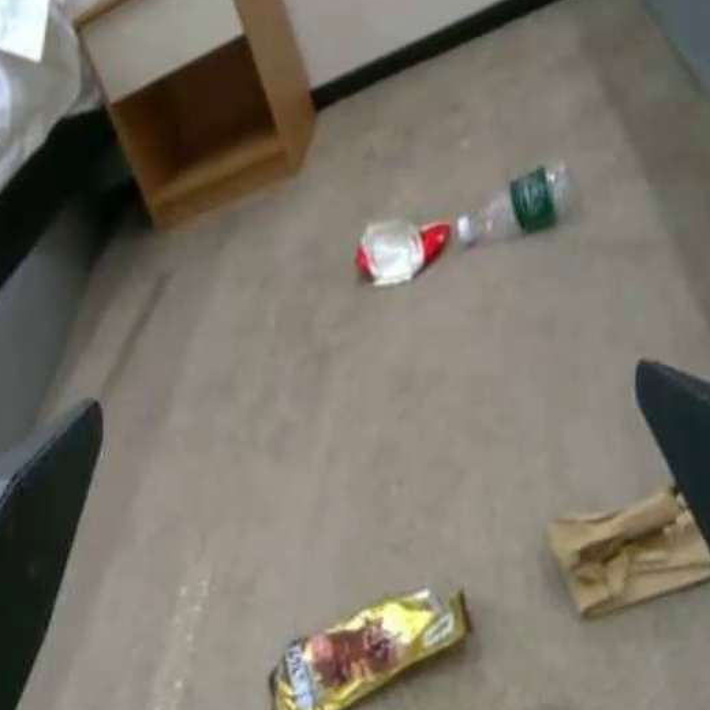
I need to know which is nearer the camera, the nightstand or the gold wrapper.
gold wrapper
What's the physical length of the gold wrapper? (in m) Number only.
0.199
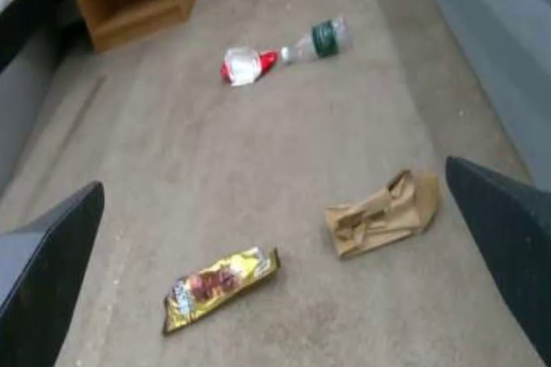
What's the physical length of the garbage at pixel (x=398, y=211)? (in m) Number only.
0.177
